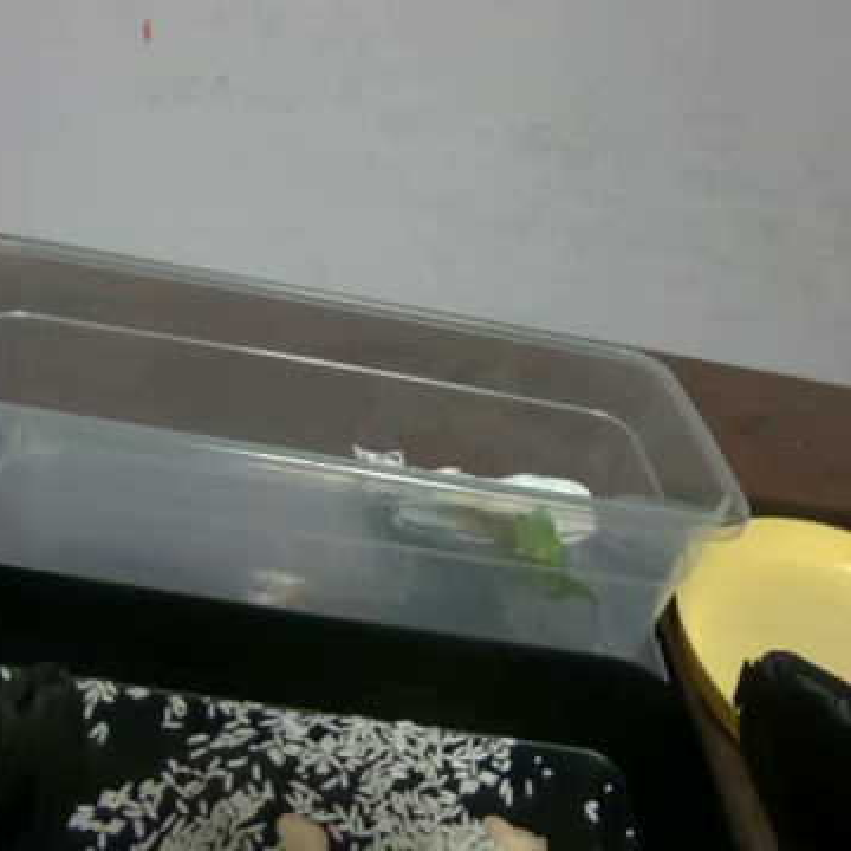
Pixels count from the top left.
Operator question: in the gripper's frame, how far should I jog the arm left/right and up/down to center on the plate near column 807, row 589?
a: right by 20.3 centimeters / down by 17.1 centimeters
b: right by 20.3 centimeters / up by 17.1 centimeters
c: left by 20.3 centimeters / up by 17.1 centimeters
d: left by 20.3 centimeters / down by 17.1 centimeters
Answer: a
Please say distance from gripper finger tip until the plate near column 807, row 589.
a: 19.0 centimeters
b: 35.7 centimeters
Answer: b
